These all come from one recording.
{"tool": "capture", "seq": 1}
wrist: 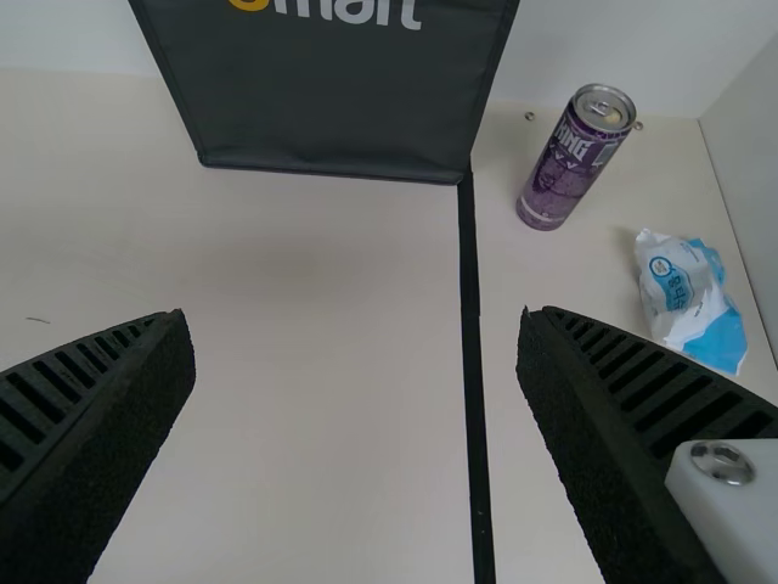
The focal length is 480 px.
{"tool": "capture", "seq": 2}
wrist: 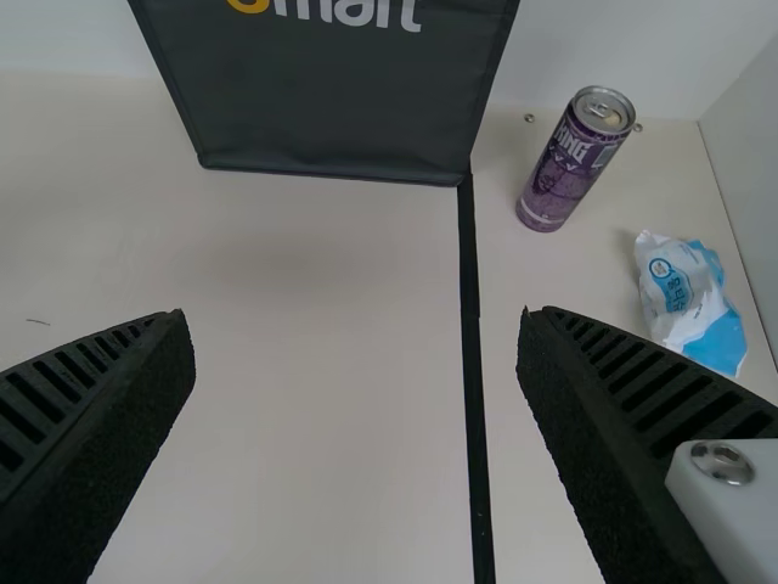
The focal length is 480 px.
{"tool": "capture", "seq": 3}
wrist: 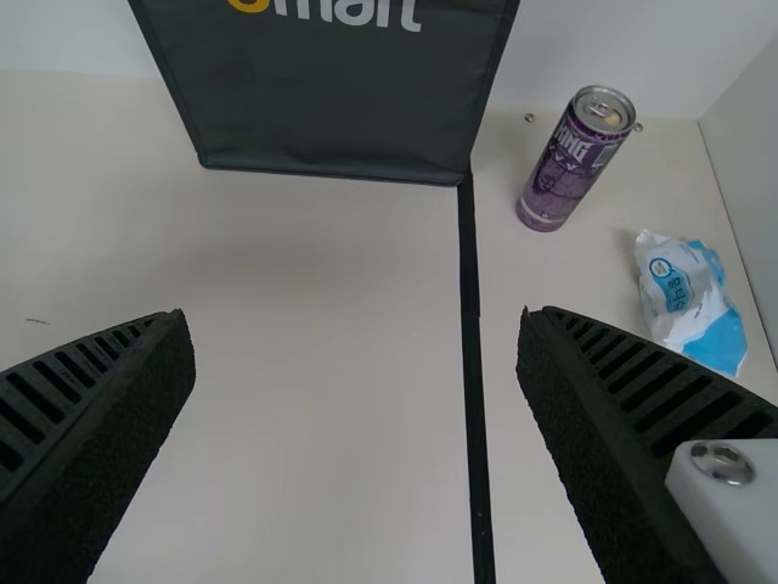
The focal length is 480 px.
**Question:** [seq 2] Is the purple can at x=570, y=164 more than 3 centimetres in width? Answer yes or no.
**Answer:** yes

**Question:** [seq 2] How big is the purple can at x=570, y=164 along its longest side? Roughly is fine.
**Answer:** about 15 centimetres

